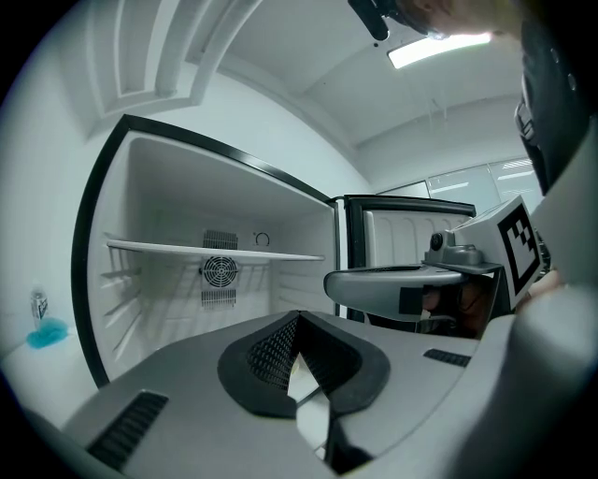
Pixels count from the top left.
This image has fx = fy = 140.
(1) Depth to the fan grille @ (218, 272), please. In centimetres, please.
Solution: The fan grille @ (218, 272) sits about 30.8 cm away.
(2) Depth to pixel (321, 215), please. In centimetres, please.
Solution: Pixel (321, 215) sits about 32.9 cm away.
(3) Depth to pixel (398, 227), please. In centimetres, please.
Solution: Pixel (398, 227) sits about 27.9 cm away.
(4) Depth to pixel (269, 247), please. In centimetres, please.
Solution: Pixel (269, 247) sits about 42.8 cm away.
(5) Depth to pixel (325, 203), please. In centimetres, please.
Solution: Pixel (325, 203) sits about 30.7 cm away.
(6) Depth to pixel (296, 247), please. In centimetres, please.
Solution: Pixel (296, 247) sits about 37.6 cm away.
